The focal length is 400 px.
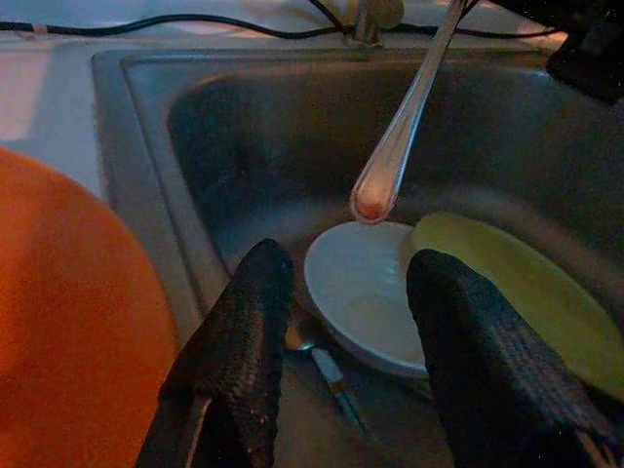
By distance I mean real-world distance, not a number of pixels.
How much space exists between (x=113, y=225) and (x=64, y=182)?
0.108ft

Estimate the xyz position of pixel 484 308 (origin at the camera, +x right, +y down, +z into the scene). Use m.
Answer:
(0.031, 0.012, 0.071)

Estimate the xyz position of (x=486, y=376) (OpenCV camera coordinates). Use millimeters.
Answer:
(27, 22, 62)

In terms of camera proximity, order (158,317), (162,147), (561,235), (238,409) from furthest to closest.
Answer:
(561,235) → (162,147) → (158,317) → (238,409)

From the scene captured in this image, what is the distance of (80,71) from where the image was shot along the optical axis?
0.919 feet

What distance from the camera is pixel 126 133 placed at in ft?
0.704

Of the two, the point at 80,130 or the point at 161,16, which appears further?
the point at 161,16

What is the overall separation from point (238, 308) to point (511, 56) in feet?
1.618

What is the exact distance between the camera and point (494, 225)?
0.471 m

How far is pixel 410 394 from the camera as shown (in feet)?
0.950

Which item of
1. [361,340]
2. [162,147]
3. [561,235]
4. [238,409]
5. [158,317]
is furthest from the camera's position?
[561,235]

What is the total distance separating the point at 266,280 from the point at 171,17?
0.371 m

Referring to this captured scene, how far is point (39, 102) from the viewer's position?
24.1cm

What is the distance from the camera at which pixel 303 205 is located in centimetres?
40.6

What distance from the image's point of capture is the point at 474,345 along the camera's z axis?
66 mm

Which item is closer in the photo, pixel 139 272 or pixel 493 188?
pixel 139 272

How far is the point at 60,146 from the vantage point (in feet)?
0.688

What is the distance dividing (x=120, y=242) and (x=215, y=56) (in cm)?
24.7

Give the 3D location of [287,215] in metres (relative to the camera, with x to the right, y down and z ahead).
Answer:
(-0.026, -0.024, 0.395)

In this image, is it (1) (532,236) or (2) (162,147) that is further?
(1) (532,236)

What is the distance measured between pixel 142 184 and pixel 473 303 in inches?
5.99

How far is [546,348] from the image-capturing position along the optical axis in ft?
0.210

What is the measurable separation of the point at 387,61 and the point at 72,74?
0.272 metres
